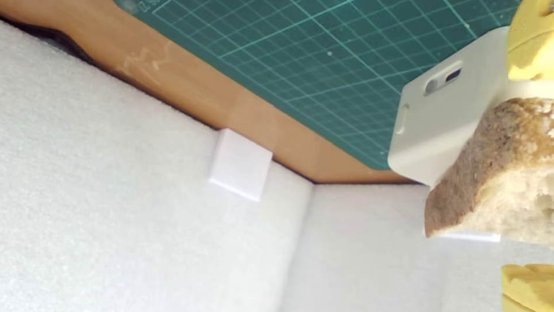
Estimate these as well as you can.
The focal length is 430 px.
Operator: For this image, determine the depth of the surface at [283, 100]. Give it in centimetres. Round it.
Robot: 40 centimetres
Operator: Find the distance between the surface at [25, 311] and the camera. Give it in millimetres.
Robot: 366 millimetres
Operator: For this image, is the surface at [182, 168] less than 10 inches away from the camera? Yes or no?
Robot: No
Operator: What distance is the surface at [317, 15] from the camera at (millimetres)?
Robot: 272 millimetres
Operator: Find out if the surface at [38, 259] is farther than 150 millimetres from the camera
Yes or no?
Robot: Yes
